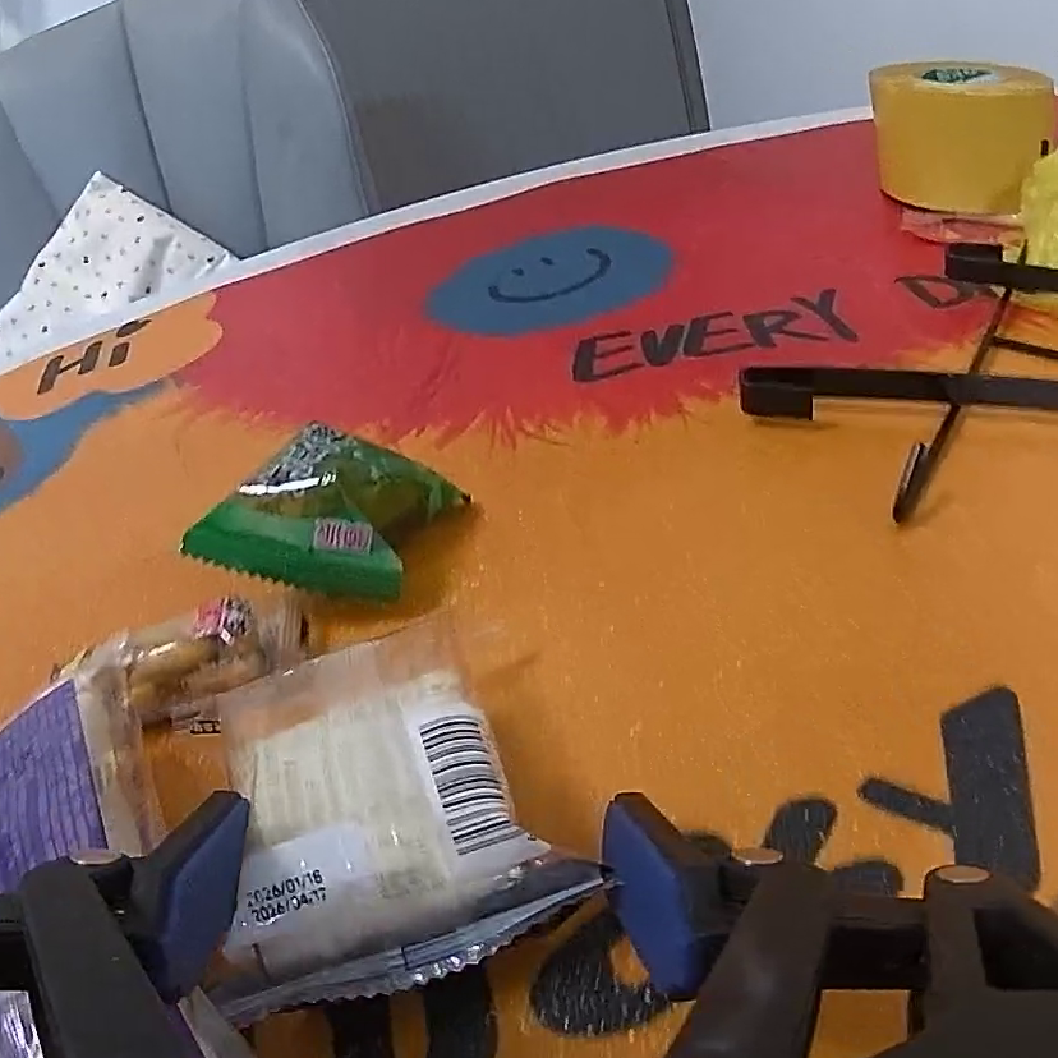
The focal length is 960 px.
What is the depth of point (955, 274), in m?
0.266
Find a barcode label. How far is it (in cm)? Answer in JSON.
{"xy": [465, 774], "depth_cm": 14.0}
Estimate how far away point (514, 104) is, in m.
1.722
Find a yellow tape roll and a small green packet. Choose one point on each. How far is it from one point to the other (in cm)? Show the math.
Yellow tape roll: pixel (962, 134), depth ≈ 29.3 cm
Small green packet: pixel (316, 521), depth ≈ 22.2 cm
Difference in the image plane ≈ 27.7 cm
Depth difference = 29.3 - 22.2 = 7.1 cm
Total distance = √(difference in the image plane² + depth difference²) = √(27.7² + 7.1²) = 28.6 cm
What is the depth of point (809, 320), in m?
0.285
